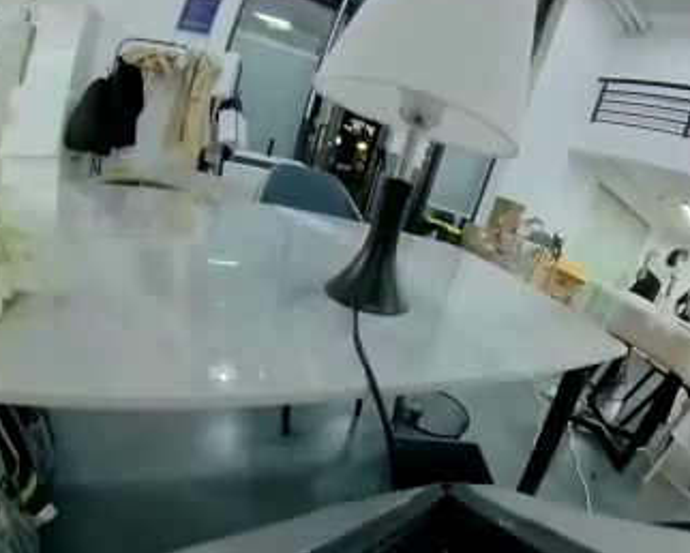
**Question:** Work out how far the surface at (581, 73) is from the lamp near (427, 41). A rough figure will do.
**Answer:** 5.27 m.

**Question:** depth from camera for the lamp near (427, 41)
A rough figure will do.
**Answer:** 0.22 m.

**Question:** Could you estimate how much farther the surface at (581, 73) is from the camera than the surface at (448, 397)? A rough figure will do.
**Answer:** 2.50 m.

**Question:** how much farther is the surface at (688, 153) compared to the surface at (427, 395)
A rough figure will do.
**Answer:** 1.41 m.

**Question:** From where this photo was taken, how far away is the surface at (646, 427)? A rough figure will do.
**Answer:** 0.93 m.

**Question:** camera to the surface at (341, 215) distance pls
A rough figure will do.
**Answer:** 1.31 m.

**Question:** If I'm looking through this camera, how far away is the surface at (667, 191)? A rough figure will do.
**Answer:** 3.18 m.

